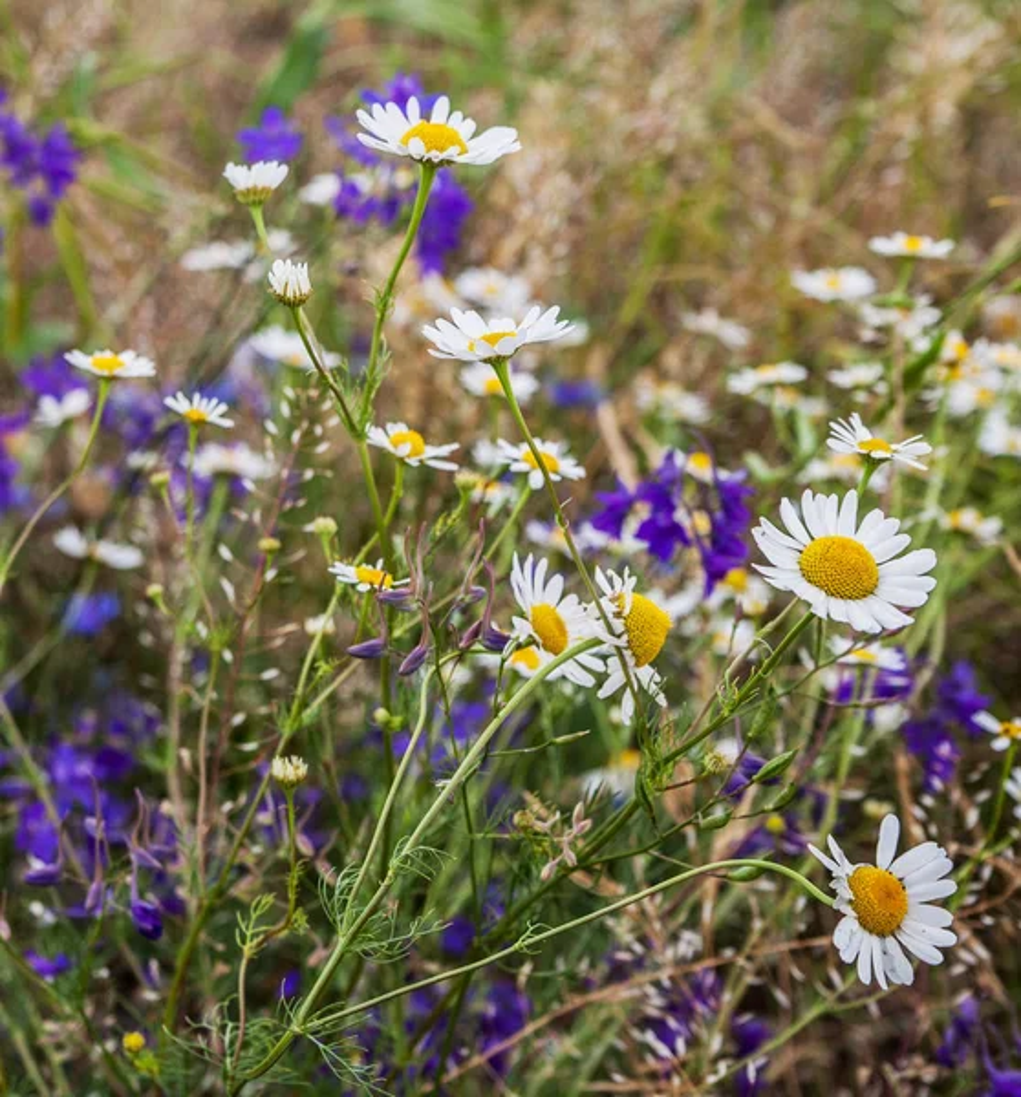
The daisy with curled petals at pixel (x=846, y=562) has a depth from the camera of 0.291 m.
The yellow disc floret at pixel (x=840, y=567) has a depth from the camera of 0.291 m.
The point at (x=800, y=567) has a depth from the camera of 0.291 m.
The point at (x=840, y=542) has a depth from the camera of 0.295 m.
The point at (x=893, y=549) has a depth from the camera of 0.296 m.
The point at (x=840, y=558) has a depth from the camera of 0.291 m.
